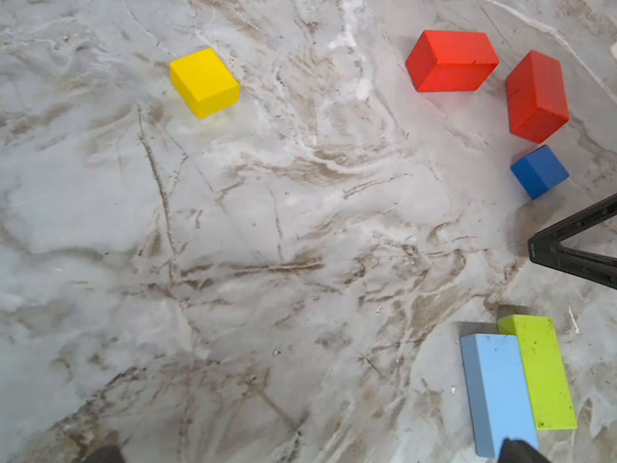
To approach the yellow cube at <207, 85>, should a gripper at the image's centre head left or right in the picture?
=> left
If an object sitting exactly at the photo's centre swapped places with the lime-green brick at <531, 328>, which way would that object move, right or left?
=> right
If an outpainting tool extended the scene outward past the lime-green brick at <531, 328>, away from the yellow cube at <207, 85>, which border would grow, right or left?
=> right
